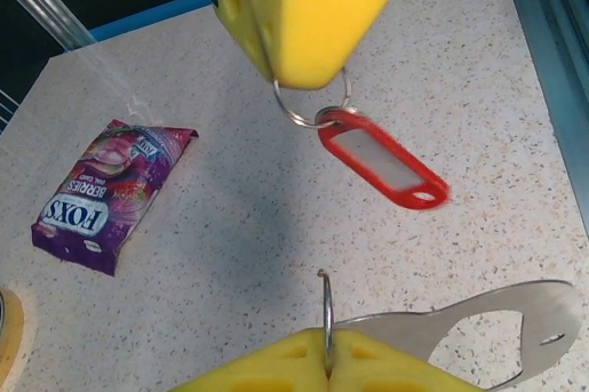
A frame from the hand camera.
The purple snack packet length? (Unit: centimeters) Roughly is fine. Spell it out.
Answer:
fifteen centimetres
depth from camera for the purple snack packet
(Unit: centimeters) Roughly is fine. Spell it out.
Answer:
forty-two centimetres
